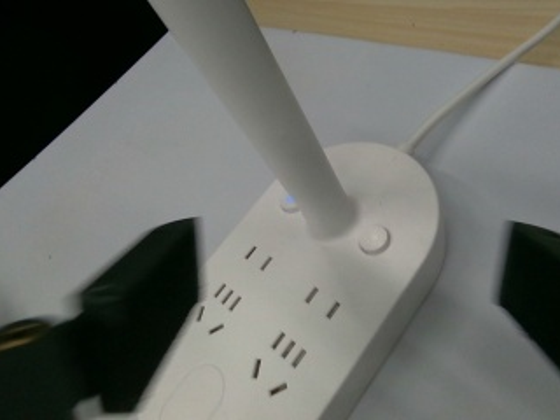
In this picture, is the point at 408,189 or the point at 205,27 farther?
the point at 408,189

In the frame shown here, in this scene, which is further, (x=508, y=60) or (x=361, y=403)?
(x=508, y=60)

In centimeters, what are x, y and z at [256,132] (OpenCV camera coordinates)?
(-0.8, -2.7, 13.1)

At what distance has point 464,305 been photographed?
0.546ft

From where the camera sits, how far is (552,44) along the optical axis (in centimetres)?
24.2

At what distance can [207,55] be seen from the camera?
110 millimetres

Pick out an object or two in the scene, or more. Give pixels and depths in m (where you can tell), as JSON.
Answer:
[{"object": "round button", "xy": [373, 238], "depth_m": 0.169}, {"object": "stem", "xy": [265, 112], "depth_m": 0.125}, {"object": "blue-lit button", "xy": [291, 203]}]

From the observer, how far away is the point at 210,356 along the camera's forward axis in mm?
176

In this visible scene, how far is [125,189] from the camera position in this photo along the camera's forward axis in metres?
0.34

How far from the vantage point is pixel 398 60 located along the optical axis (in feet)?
0.90

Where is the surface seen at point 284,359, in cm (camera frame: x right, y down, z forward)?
(0.2, 6.3, 15.9)

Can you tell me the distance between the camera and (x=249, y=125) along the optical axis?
12.9 centimetres

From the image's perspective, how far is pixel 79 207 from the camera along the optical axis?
353 mm

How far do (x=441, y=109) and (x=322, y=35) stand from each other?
157 millimetres

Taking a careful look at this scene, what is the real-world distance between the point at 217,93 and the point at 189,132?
0.23 metres

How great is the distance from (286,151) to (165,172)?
0.21 metres

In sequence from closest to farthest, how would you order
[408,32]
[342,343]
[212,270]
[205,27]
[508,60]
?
[205,27] → [342,343] → [212,270] → [508,60] → [408,32]

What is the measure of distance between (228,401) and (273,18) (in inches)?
15.46
